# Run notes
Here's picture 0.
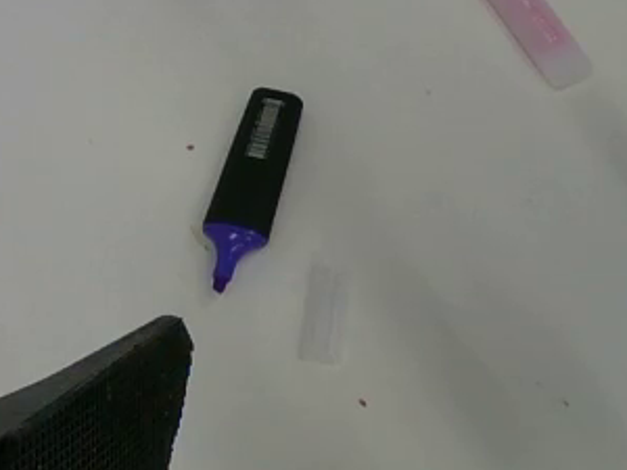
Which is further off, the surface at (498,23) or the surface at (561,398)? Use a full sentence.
Of the surface at (498,23) and the surface at (561,398), the camera is farther from the surface at (498,23).
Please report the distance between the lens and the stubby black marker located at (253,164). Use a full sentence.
The depth of the stubby black marker located at (253,164) is 35.4 centimeters.
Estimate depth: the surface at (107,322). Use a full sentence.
The range from the camera to the surface at (107,322) is 33.8 centimeters.
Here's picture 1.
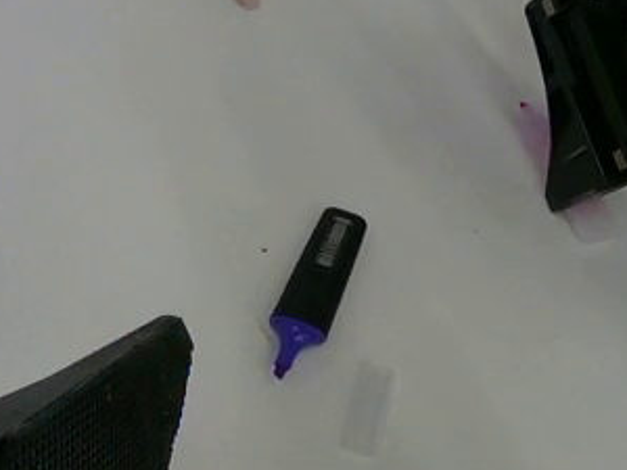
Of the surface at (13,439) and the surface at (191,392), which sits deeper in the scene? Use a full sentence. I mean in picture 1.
When the surface at (13,439) and the surface at (191,392) are compared by camera distance, the farther is the surface at (191,392).
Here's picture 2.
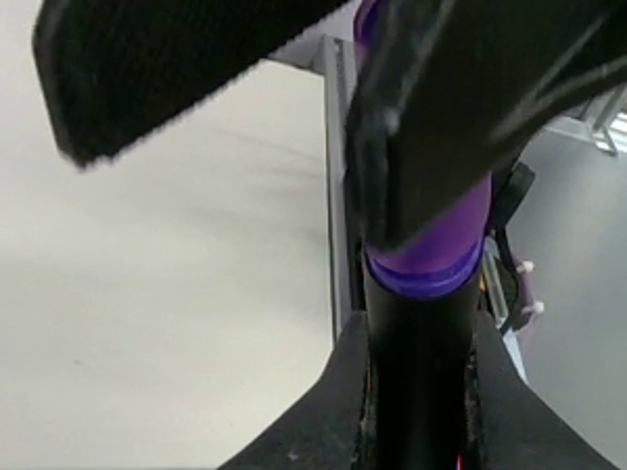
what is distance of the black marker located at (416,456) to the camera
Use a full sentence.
The black marker located at (416,456) sits 12.6 centimeters from the camera.
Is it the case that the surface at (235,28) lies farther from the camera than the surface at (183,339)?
No
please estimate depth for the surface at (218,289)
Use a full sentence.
The distance from the camera to the surface at (218,289) is 50.7 centimeters.
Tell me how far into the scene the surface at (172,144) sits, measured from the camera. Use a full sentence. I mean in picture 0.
The range from the camera to the surface at (172,144) is 37.3 centimeters.
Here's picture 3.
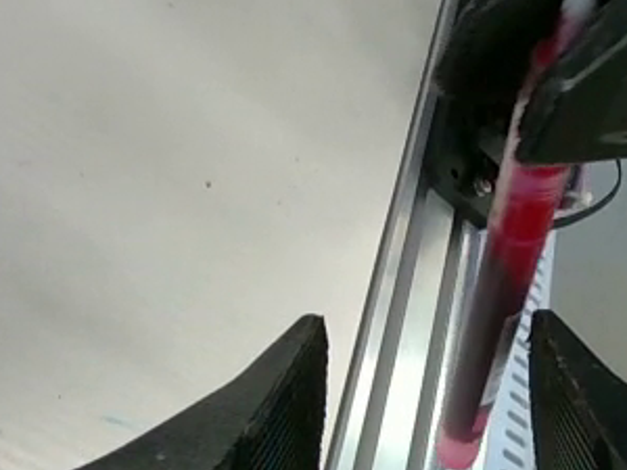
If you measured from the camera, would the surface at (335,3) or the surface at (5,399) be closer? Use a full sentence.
Out of the surface at (335,3) and the surface at (5,399), closest to the camera is the surface at (5,399).
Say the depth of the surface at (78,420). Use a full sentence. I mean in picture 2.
The camera sees the surface at (78,420) at a depth of 41.5 centimeters.
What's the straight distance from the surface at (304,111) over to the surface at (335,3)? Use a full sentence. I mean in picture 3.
Taking depth into account, the surface at (304,111) and the surface at (335,3) are 7.8 centimeters apart.
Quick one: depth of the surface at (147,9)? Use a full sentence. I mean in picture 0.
The z-distance from the camera to the surface at (147,9) is 40.5 centimeters.
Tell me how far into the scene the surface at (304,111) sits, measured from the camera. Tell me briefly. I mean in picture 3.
The depth at the surface at (304,111) is 38.9 centimeters.
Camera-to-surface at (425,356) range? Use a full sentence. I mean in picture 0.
The surface at (425,356) appears at a camera distance of 33.2 centimeters.
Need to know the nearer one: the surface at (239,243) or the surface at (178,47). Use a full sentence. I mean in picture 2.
The surface at (239,243) and the surface at (178,47) differ in depth, and the closer of them is the surface at (178,47).
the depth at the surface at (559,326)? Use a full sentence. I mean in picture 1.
Relative to the camera, the surface at (559,326) sits at a depth of 40.6 centimeters.
